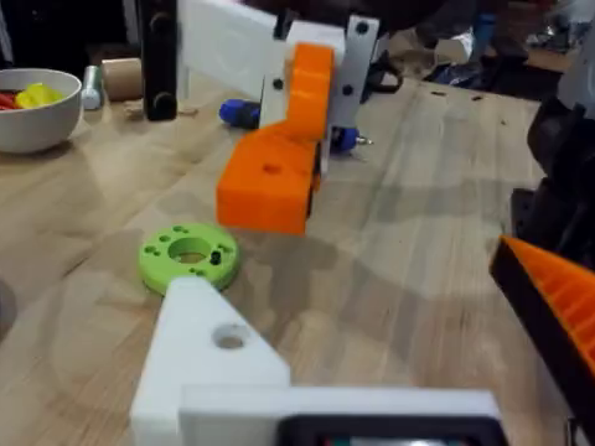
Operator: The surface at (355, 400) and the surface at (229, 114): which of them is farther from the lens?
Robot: the surface at (229, 114)
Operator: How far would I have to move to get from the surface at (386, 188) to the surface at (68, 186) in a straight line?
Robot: 37.4 centimetres
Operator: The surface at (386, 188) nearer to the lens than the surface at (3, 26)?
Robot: yes
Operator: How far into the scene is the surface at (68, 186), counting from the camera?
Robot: 50.8 centimetres
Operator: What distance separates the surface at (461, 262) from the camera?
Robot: 45.7 centimetres
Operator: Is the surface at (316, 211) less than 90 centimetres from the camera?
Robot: yes
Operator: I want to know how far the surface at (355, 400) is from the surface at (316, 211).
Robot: 41.2 centimetres
